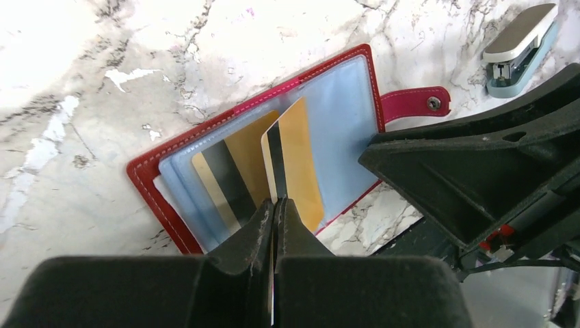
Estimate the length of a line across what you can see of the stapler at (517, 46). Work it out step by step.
Real size ~ 5.0 cm
Opposite edges: (499, 34), (540, 61)
Apparent size = sqrt((540 - 499)**2 + (61 - 34)**2) = 49 px
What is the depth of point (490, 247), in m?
0.164
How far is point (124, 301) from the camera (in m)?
0.031
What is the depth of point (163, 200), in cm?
14.3
